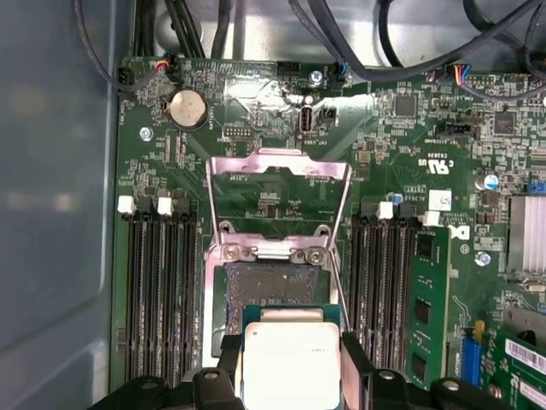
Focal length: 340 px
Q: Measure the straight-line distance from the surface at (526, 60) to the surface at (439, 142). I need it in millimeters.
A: 63
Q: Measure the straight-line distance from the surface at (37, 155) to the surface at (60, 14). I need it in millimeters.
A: 61
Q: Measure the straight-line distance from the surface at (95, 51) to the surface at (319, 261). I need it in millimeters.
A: 157
